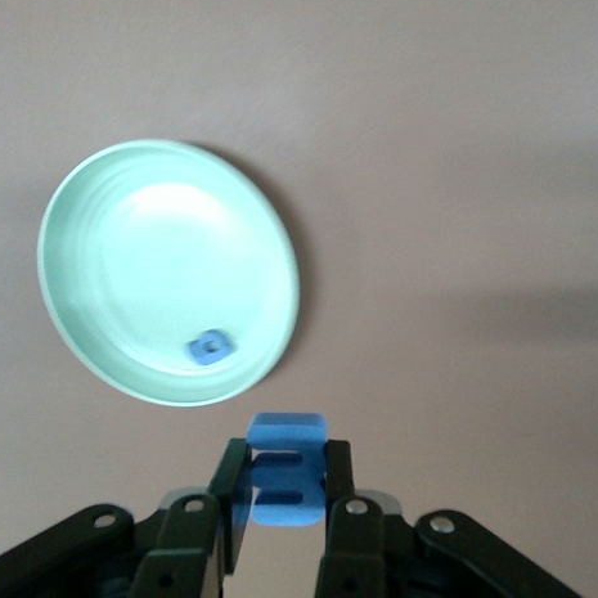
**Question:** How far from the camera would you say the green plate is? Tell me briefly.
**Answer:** The green plate is at a depth of 381 millimeters.

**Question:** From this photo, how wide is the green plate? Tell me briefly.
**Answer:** The estimated width of the green plate is 199 millimeters.

